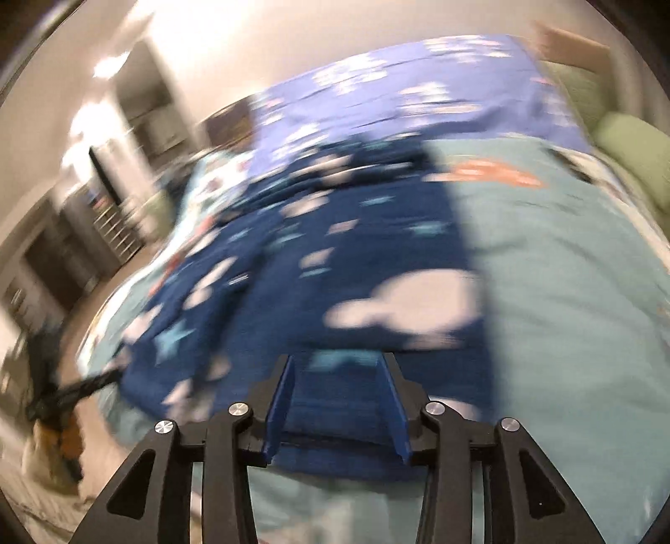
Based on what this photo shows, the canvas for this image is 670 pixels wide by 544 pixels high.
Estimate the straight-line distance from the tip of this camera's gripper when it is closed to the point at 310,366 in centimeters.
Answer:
3.4

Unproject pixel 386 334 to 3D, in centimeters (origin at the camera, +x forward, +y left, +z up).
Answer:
(15.1, -2.9, -2.4)

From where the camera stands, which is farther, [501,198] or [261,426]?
[501,198]

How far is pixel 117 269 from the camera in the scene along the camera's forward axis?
3003 mm

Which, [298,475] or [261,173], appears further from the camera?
[261,173]

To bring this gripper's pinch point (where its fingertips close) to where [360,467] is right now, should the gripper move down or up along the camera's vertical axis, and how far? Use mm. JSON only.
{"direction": "down", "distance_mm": 51}

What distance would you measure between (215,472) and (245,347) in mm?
147

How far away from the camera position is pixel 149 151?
262.0 cm

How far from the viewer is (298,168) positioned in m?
0.431

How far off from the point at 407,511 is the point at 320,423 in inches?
2.69

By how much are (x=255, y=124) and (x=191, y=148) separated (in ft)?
8.331

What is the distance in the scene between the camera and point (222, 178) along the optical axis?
111.6 centimetres

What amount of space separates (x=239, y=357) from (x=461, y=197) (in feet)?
0.925

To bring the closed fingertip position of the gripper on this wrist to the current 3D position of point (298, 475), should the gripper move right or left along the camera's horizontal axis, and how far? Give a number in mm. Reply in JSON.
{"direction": "left", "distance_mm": 24}

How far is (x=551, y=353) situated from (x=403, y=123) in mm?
877

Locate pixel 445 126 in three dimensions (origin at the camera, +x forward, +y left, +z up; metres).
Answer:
(0.659, -0.350, 0.547)

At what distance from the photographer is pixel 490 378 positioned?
0.114m

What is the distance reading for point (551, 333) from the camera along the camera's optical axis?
0.408 ft

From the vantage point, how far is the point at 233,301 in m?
0.229

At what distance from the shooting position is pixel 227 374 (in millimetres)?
178

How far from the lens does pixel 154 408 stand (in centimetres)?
17.6

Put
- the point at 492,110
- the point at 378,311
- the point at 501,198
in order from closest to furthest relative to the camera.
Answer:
the point at 378,311
the point at 501,198
the point at 492,110

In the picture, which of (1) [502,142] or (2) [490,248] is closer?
(2) [490,248]

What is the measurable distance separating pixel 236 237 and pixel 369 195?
0.200 m

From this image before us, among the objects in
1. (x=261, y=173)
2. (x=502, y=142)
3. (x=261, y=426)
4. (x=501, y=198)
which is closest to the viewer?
(x=261, y=426)

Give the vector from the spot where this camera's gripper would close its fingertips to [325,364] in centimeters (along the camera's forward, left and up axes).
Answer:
(2.4, 0.8, -0.6)

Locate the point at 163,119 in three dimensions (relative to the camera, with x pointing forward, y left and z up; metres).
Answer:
(2.412, 2.473, 2.485)
